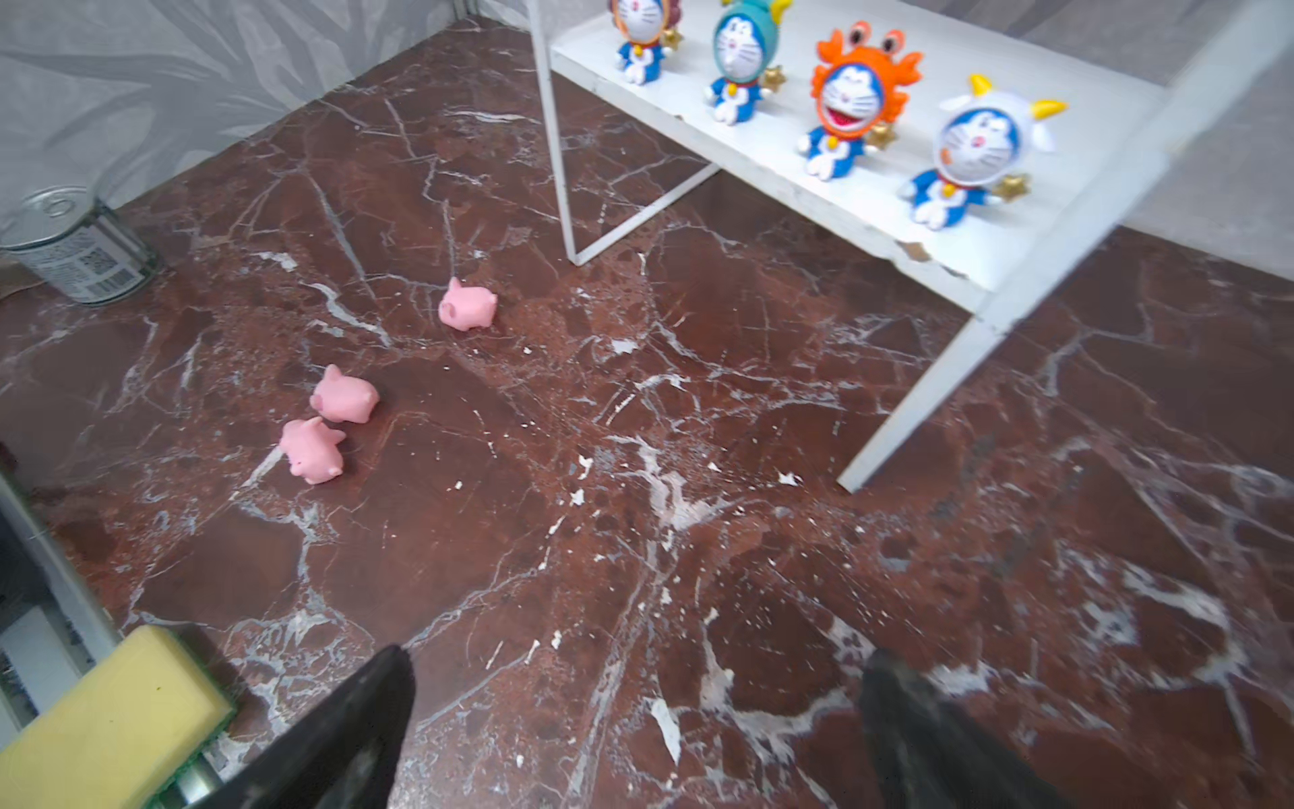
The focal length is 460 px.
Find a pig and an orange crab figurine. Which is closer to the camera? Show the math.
Pig: pixel (344, 400), depth ≈ 32.6 cm
Orange crab figurine: pixel (860, 79), depth ≈ 17.4 cm
Comparison: 17.4 < 32.6
Closer to the camera: orange crab figurine
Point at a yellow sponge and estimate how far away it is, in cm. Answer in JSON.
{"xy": [101, 751], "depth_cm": 22.4}
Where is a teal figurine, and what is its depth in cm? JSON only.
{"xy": [738, 57], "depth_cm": 20.4}
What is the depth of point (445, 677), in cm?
25.7
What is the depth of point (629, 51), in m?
0.248
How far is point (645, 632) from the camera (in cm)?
26.6
